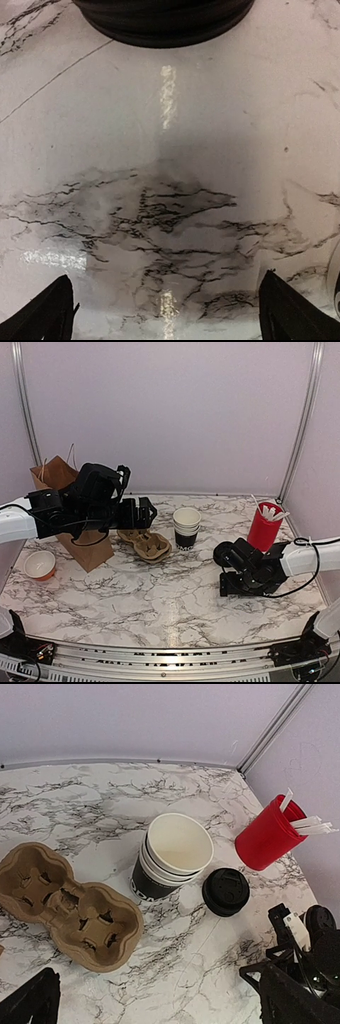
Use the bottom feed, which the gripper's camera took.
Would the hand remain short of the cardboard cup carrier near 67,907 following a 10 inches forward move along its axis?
no
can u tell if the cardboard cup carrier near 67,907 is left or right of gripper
left
